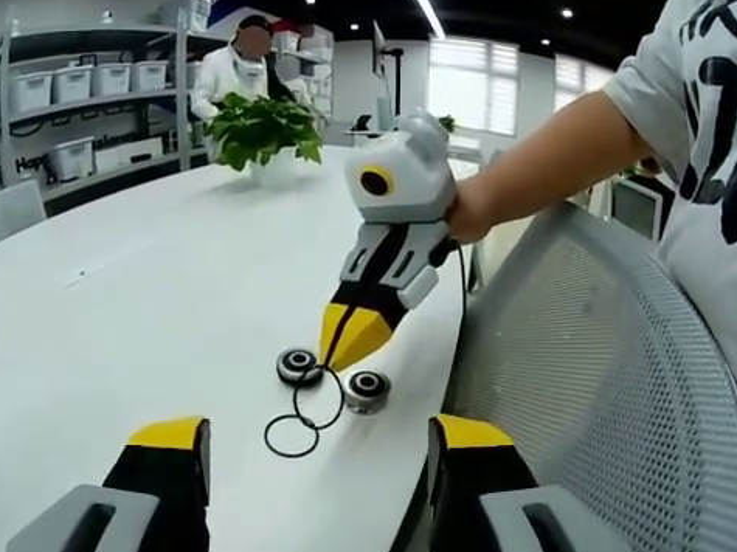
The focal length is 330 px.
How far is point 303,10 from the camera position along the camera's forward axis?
3.513 m

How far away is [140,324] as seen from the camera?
0.339m

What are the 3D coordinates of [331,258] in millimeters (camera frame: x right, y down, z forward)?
(-61, -29, 535)

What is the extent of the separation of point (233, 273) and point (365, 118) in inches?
78.59

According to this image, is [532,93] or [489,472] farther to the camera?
[532,93]

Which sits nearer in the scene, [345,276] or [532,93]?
[345,276]

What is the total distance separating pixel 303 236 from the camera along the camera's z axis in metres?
0.616

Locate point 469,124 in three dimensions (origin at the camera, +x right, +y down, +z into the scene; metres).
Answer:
(1.682, -2.426, 4.786)

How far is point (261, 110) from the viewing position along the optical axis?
0.823 meters

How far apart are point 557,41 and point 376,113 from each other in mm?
4418

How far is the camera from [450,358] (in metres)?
0.339

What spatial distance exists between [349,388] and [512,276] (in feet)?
0.781

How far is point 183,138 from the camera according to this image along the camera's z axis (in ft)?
7.294

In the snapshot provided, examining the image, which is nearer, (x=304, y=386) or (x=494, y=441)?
(x=494, y=441)

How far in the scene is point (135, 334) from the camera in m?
0.323

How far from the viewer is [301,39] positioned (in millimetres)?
3516

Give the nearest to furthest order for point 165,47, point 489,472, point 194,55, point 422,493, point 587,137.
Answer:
point 489,472, point 422,493, point 587,137, point 165,47, point 194,55

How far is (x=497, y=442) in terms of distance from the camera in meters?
0.088

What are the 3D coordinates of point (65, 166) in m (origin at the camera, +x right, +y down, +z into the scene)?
(-2.003, -0.745, 1.417)

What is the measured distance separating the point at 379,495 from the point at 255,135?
904mm

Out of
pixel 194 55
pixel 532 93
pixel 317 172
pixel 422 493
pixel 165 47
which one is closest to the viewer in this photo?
pixel 422 493

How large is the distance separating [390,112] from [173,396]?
2.175 meters

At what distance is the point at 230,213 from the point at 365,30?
536.8cm
